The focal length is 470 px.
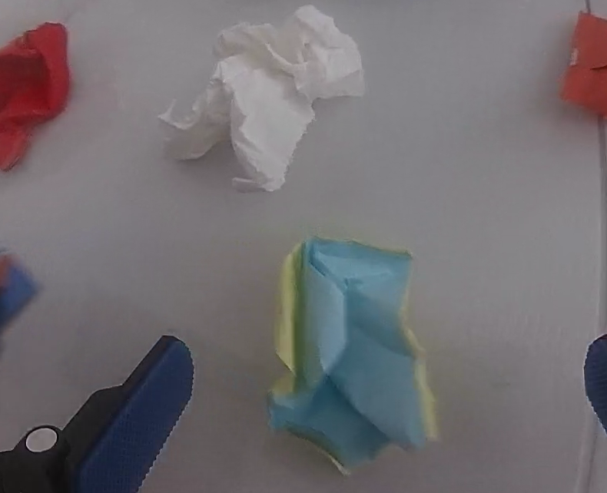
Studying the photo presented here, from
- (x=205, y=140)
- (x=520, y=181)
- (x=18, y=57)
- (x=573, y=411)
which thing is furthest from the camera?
(x=18, y=57)

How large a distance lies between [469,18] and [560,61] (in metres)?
0.041

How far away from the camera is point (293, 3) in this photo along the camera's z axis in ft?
0.639

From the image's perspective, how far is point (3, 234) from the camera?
0.705 ft

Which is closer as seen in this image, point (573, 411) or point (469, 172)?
point (573, 411)

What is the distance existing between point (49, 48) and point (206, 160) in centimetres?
11.8

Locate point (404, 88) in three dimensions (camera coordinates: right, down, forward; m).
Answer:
(0.036, -0.058, 0.165)

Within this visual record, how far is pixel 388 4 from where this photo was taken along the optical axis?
0.179 metres

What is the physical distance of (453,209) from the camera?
0.481ft

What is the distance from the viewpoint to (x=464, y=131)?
0.153m

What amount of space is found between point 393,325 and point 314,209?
0.055m

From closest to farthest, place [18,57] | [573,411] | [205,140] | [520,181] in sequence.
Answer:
[573,411], [520,181], [205,140], [18,57]

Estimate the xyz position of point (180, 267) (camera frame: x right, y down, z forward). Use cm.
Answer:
(-4.6, 0.8, 17.2)

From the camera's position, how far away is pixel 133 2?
0.236 m

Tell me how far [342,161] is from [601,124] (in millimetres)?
94

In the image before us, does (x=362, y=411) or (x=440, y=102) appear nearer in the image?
(x=362, y=411)

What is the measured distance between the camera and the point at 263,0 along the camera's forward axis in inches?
7.93

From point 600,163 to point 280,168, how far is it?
0.106 metres

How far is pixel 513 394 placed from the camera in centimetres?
12.5

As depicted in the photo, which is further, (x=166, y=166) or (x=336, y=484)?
(x=166, y=166)

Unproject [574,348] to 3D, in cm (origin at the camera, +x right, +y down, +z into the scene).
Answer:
(7.9, 3.2, 12.2)

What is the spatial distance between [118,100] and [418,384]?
0.186 metres

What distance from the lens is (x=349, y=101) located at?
0.559ft
